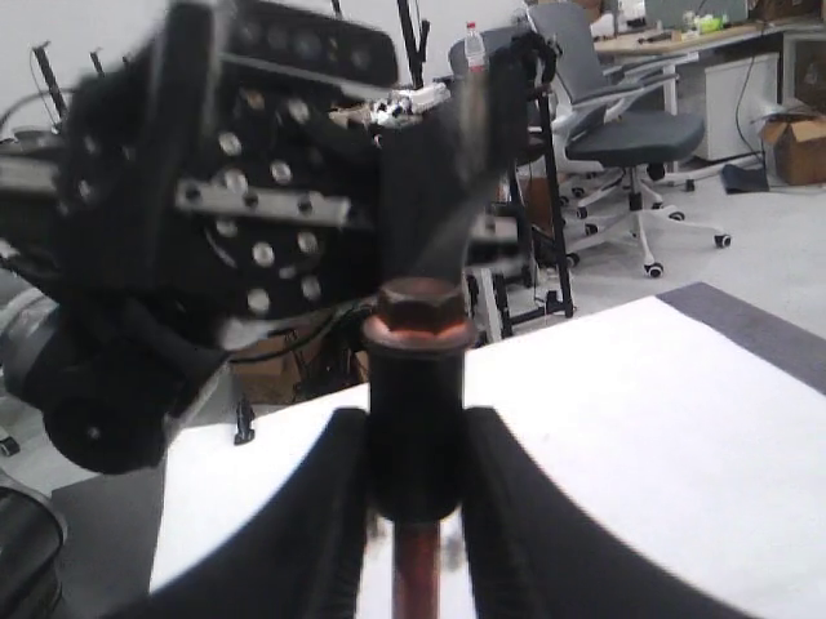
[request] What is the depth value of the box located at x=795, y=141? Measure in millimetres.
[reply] about 2979 mm
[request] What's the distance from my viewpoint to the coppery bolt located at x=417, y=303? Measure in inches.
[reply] about 4.1 in
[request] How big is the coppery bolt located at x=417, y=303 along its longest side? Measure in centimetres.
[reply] about 1.5 cm
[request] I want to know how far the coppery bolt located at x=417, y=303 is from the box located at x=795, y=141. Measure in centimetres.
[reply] about 344.4 cm
